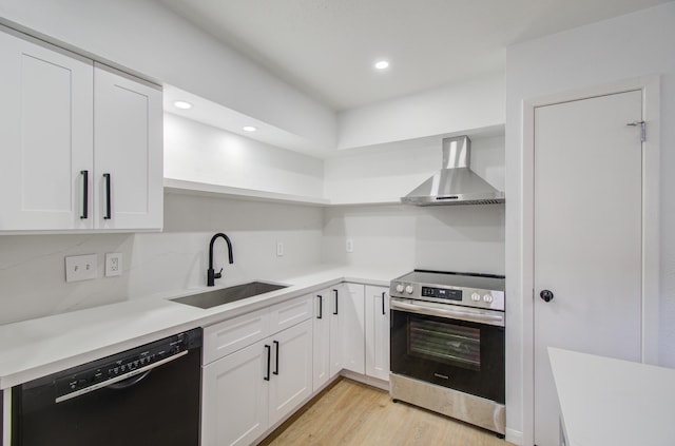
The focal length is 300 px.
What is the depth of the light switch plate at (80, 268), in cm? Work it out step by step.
Edge pixels: (64, 268), (97, 268)
True size ≈ 16.5 cm
Size in the image = 97 - 64 = 33 px
Distance = focal length · true size / size in the image = 300 · 16.5 / 33 = 150.0 cm
